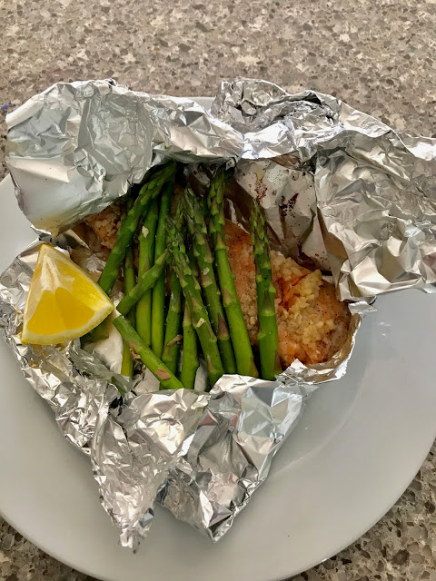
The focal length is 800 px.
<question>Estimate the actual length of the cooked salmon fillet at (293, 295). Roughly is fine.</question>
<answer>Approximately 164 millimetres</answer>
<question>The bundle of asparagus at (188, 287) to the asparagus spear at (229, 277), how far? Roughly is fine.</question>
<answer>Approximately 26 millimetres</answer>
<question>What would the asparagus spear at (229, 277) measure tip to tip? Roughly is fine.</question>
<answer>Approximately 121 millimetres</answer>
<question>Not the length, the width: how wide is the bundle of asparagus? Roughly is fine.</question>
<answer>Approximately 96 millimetres</answer>
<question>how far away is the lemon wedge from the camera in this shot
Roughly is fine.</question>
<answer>Approximately 463 millimetres</answer>
